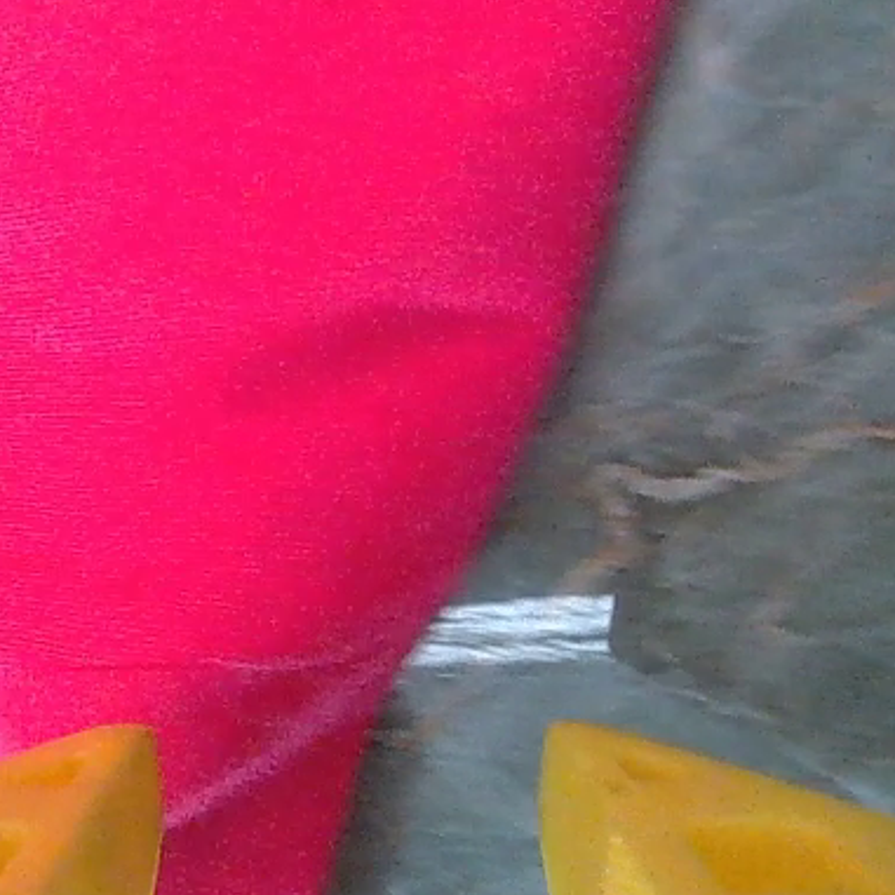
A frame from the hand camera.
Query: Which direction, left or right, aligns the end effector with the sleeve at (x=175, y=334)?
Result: left
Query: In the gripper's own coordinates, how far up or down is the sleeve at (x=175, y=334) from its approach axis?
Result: up by 32 millimetres
